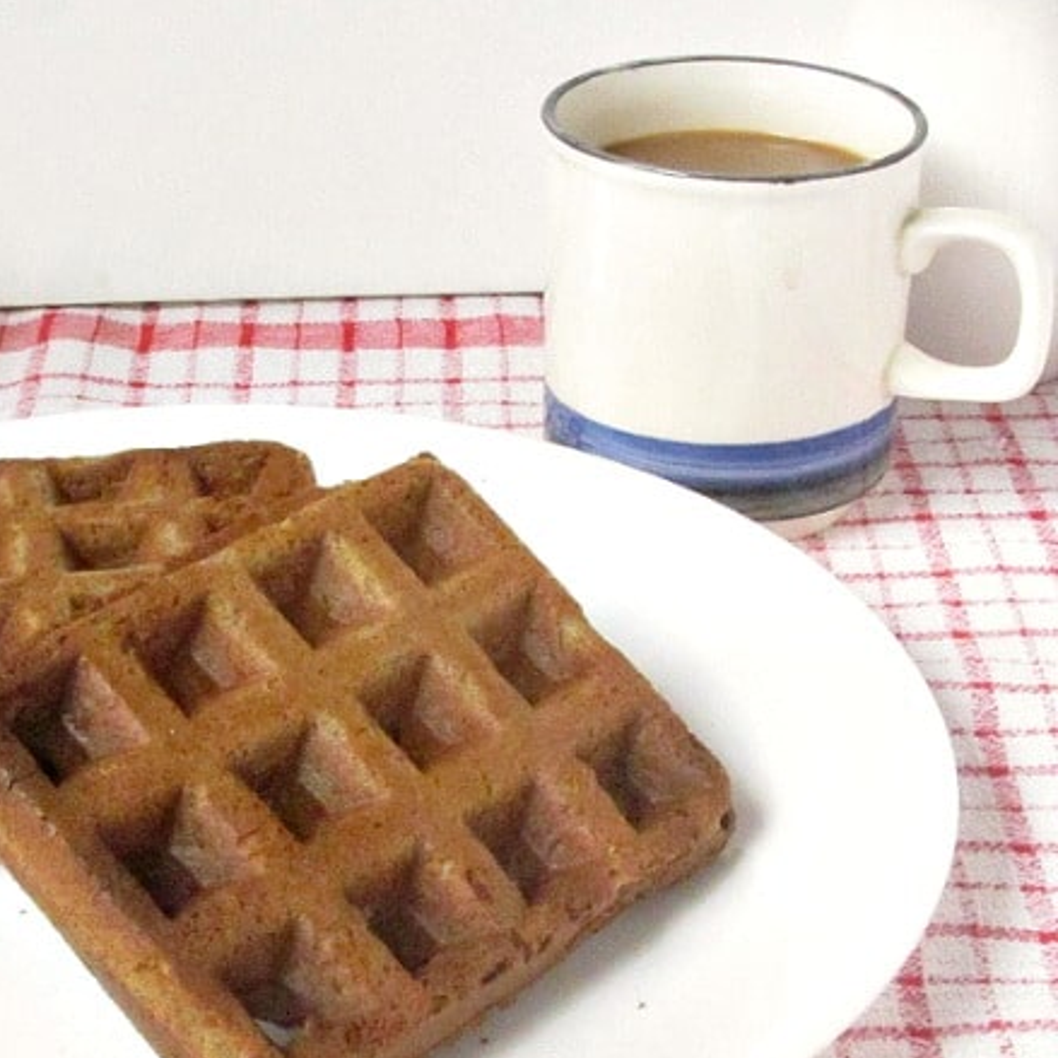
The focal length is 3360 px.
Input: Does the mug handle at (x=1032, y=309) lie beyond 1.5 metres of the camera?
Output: No.
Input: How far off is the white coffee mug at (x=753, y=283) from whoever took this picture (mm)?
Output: 691 millimetres.
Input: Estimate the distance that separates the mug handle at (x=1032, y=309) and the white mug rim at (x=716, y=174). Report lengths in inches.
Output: 3 inches.
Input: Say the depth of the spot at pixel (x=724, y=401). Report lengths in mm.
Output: 705 millimetres.
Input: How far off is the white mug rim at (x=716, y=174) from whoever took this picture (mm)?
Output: 685 millimetres.
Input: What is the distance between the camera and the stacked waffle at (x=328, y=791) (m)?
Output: 0.60 metres.
